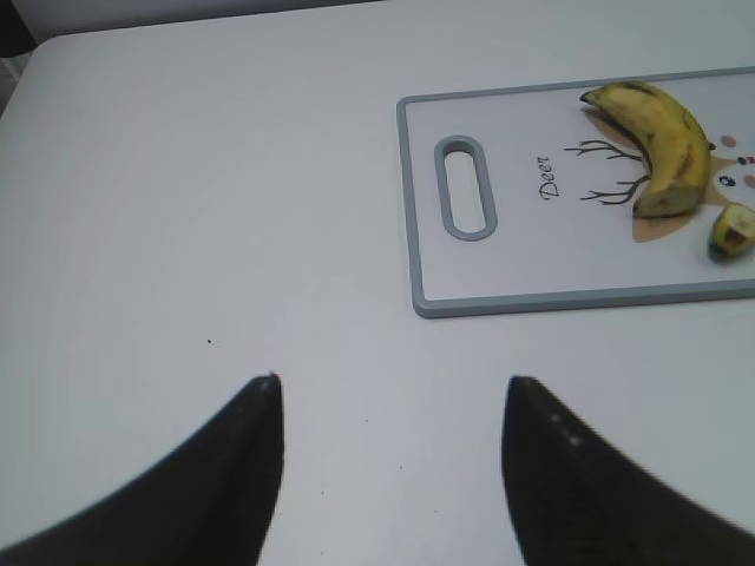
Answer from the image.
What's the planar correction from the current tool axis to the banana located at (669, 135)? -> right 8.0 inches, up 0.5 inches
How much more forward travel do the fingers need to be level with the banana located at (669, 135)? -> approximately 12.7 inches
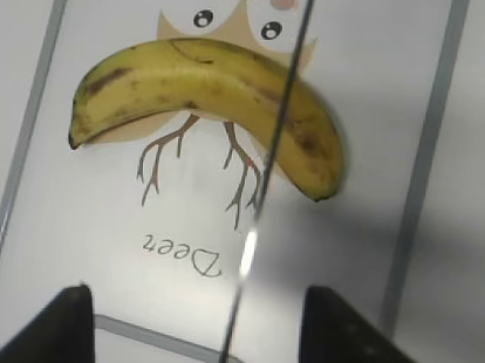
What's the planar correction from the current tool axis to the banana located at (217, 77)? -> right 0.5 inches, up 0.8 inches
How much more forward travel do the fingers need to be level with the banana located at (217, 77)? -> approximately 6.7 inches
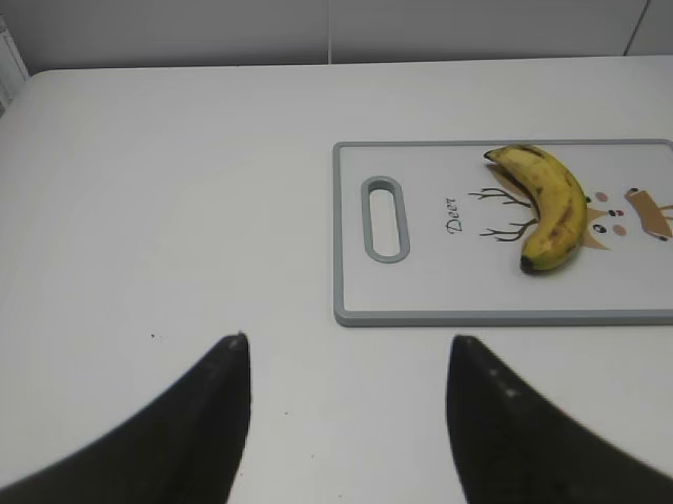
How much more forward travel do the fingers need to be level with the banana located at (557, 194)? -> approximately 12.9 inches
